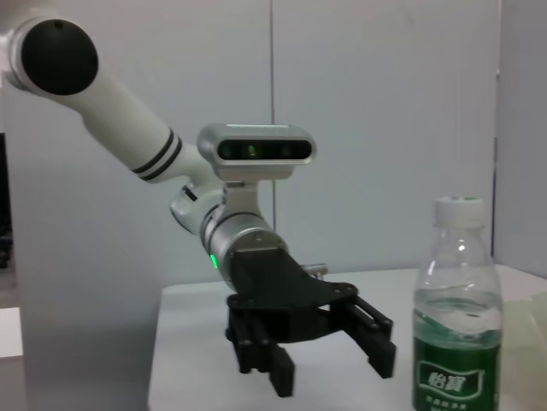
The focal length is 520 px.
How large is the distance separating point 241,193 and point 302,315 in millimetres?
157

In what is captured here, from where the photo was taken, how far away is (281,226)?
0.88 meters

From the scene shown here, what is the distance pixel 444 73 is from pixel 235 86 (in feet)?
1.19

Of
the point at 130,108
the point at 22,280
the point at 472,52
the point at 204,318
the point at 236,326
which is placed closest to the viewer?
the point at 236,326

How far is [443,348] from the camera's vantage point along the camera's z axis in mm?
348

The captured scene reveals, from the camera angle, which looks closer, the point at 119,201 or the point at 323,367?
the point at 323,367

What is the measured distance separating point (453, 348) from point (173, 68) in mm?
616

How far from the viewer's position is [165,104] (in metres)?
0.81

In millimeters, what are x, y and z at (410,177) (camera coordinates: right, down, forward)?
(230, -51, 910)

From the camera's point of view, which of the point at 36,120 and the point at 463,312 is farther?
the point at 36,120

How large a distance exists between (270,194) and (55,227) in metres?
0.34

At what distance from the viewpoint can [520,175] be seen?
885 mm

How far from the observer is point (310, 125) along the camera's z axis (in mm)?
859

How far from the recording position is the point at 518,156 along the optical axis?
0.88 metres

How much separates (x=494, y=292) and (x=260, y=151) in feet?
0.65

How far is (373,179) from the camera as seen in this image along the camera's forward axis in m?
0.90

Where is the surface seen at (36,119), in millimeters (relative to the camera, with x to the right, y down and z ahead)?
(-355, -127, 763)

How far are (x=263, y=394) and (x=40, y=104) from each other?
547 mm

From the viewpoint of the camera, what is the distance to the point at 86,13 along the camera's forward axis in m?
0.77

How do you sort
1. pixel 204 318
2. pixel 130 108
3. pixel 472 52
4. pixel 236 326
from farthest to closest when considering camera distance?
pixel 472 52 → pixel 204 318 → pixel 130 108 → pixel 236 326

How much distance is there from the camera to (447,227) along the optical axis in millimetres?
352

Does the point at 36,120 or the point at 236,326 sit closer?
the point at 236,326

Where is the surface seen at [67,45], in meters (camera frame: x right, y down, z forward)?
(-0.171, -0.129, 0.420)
